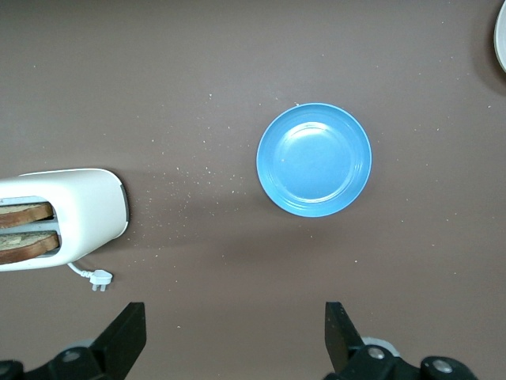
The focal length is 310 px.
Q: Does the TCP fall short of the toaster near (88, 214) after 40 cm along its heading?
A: no
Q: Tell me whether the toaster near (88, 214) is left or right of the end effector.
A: Going by the photo, left.
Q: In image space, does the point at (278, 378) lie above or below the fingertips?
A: The point at (278, 378) appears below the fingertips in the photo.
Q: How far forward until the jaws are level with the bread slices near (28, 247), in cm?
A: 22.2 cm ahead.
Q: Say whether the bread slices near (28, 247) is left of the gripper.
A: yes
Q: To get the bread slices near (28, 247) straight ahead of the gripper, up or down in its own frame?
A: Go down.
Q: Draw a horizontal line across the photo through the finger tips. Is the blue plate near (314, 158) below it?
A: No.
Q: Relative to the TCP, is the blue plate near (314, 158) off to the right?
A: yes
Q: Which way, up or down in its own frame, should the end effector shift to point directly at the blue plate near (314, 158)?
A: Go up.
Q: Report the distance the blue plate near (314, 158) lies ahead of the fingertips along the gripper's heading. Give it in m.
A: 0.394 m in the pointing direction.
